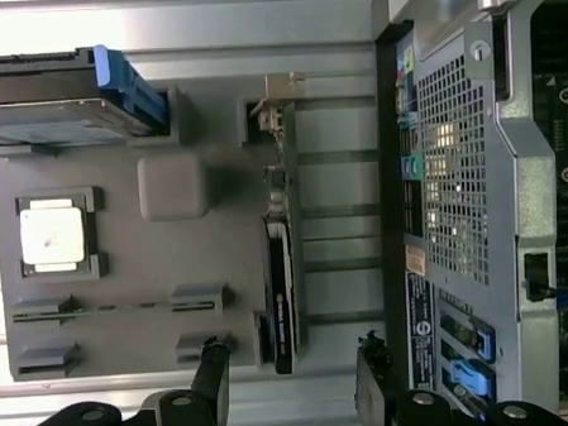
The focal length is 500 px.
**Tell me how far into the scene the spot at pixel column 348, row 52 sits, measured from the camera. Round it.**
Roughly 36 cm

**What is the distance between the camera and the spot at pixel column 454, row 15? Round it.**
Roughly 25 cm

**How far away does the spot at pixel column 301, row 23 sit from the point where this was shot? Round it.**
Roughly 36 cm

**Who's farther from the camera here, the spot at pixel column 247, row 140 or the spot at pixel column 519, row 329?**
The spot at pixel column 247, row 140

